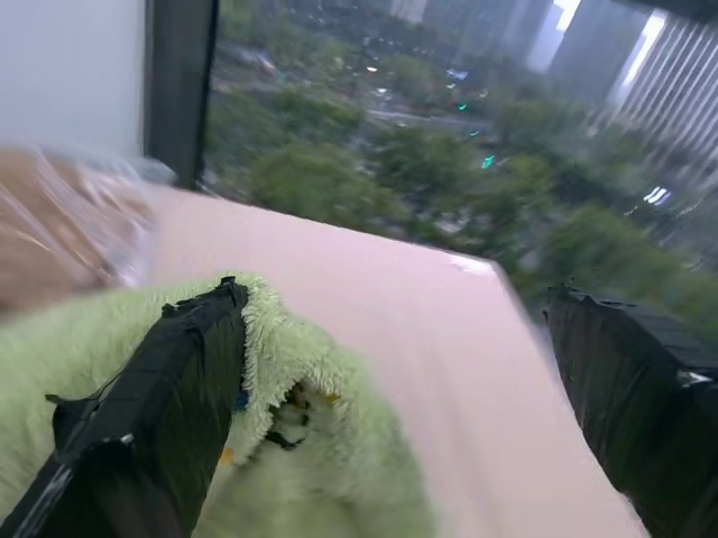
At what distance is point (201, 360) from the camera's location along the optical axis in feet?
0.24

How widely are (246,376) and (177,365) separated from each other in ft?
0.19

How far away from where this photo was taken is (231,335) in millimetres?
91

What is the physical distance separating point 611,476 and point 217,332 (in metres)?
0.07

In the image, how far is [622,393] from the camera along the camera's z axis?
0.07m

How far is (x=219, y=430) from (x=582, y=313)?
7.3 centimetres

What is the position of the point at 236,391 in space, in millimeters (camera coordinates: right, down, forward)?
(-25, 27, 95)

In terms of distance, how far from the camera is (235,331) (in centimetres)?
9.3

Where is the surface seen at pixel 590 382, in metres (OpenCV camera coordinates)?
(0.044, 0.021, 0.082)

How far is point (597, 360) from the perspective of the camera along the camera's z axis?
0.262 ft

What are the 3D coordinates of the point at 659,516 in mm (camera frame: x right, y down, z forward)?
(46, 37, 66)

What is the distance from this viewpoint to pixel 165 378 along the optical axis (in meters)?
0.06

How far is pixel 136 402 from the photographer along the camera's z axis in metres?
0.06

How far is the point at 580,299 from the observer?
8.7 centimetres

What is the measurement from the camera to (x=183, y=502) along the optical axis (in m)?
0.07
